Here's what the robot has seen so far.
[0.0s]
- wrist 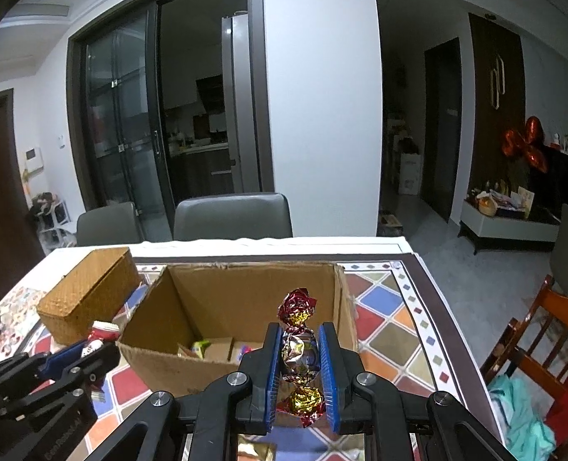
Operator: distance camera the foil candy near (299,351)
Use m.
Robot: 0.10 m, roughly.
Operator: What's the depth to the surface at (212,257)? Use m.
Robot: The surface at (212,257) sits about 0.64 m away.
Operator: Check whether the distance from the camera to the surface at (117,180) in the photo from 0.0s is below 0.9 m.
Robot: no
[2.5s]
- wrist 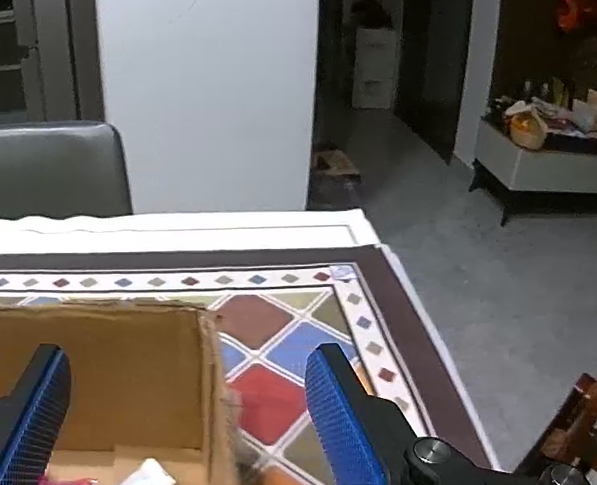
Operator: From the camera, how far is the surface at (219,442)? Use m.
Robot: Somewhere near 0.20 m.
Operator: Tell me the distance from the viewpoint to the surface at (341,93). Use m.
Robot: It's about 3.55 m away.
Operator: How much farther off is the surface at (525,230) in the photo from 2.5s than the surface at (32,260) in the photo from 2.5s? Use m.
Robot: 1.68 m behind.
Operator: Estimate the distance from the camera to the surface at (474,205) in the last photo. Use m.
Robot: I'd estimate 2.37 m.
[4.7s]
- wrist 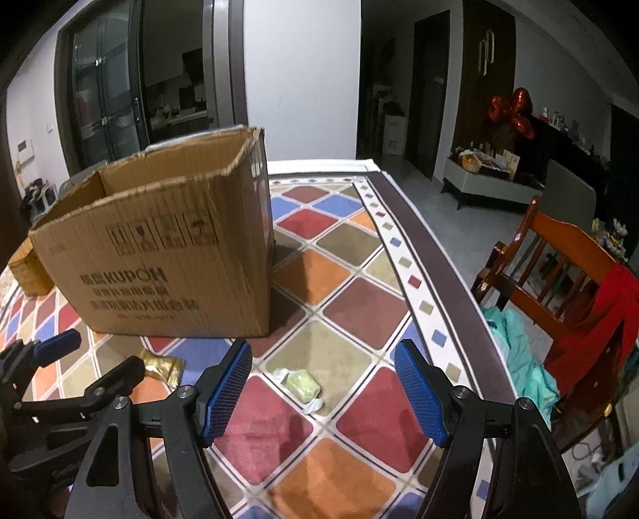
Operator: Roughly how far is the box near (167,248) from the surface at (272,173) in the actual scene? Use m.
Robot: Just about 0.44 m.
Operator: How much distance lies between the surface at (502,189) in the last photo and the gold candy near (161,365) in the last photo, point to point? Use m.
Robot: About 2.56 m.
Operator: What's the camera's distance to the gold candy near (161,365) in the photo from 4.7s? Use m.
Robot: 0.17 m from the camera.
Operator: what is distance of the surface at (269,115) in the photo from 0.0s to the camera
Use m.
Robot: 1.25 m, roughly.
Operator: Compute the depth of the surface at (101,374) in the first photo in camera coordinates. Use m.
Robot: About 0.11 m.
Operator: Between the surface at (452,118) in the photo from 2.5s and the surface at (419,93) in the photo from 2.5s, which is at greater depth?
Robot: My answer is the surface at (419,93) in the photo from 2.5s.
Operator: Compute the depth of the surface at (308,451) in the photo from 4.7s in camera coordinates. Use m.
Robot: About 0.14 m from the camera.
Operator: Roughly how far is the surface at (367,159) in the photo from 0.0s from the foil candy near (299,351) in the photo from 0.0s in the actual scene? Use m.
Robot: About 1.34 m apart.
